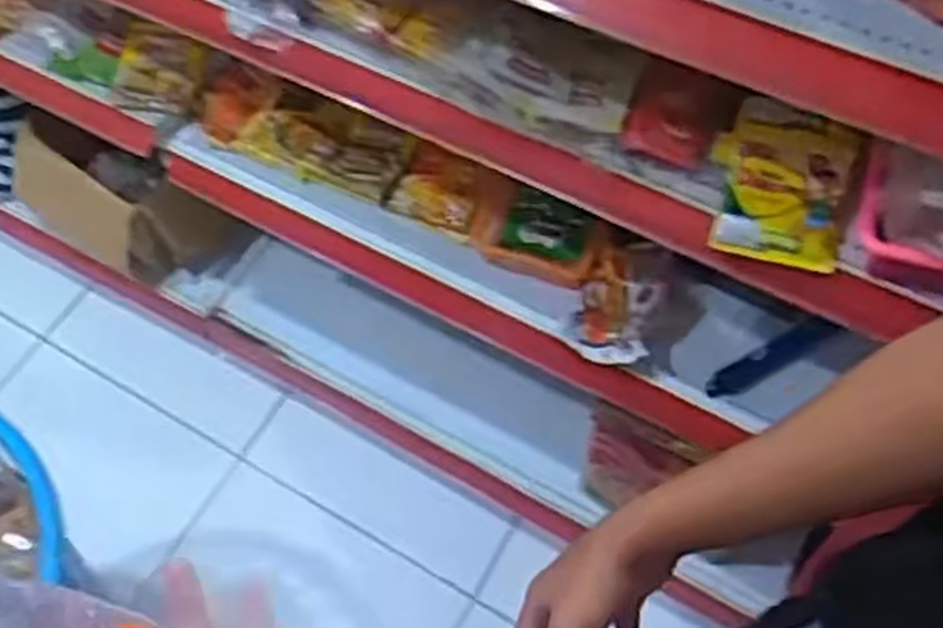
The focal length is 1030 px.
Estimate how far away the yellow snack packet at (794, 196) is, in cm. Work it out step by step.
Edge pixels: (797, 109), (763, 262)
Actual size ≈ 12.2 cm
Apparent size = √((797 − 763)² + (262 − 109)²) = 157 px
Depth = focal length × actual size ÷ apparent size = 1030 × 12.2 ÷ 157 = 80.0 cm
